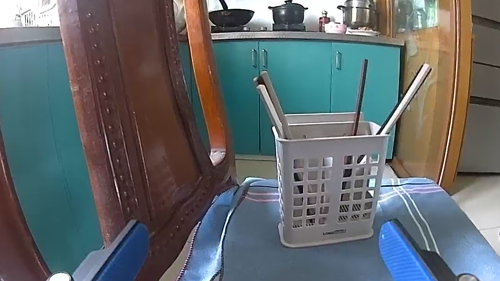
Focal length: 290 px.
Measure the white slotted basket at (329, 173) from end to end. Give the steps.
Physical span ≈ 18.3 cm
Endpoints: (329, 113), (337, 242)
Span in pixels = sqrt((337 - 329)^2 + (242 - 113)^2) = 129 px
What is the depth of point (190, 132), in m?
0.345
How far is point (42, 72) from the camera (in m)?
0.578
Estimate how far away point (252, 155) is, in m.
1.810
